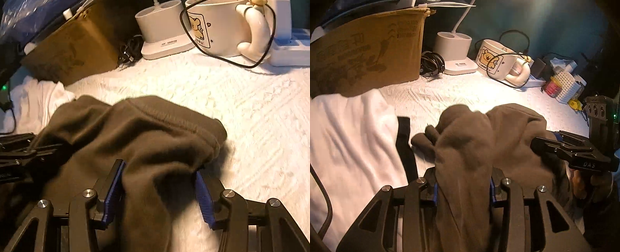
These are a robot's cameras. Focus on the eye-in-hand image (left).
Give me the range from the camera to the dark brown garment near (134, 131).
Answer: 13.2 cm
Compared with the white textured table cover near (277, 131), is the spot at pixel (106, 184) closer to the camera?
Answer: yep
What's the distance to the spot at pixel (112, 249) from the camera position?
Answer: 8.9 cm
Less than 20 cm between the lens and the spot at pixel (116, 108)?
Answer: yep
